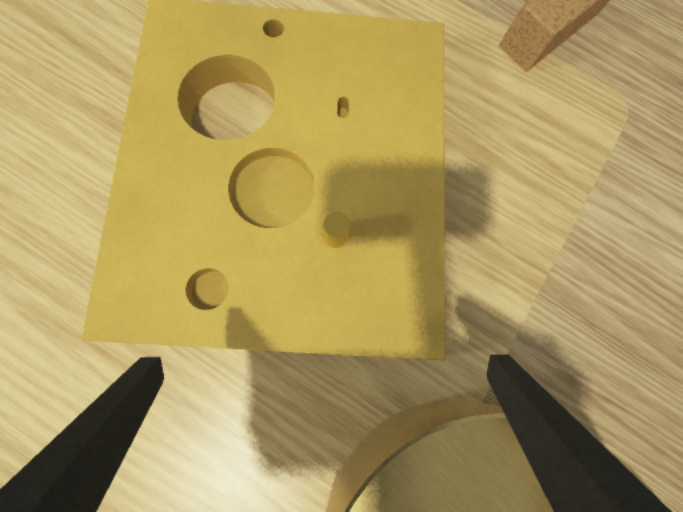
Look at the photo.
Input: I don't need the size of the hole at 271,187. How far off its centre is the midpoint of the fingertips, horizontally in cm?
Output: 7.5
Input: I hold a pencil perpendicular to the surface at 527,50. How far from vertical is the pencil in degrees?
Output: 90
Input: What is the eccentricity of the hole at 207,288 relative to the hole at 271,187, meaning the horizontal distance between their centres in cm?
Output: 5.0
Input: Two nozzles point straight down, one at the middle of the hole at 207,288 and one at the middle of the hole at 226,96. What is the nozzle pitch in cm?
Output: 8.7
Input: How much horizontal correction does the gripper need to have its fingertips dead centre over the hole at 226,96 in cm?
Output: 12.3
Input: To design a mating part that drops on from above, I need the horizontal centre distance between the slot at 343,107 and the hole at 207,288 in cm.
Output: 10.0
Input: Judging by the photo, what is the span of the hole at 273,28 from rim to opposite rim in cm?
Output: 1.0
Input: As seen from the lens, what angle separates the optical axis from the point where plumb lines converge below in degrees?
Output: 13
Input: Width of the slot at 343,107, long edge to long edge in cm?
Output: 0.5
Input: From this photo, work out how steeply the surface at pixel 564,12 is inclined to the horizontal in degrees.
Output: 0
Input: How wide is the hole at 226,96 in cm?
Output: 4.3
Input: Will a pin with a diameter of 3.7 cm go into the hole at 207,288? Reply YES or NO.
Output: NO
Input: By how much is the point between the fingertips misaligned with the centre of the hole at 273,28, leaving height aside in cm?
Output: 15.4
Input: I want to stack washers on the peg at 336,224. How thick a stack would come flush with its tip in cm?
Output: 1.7
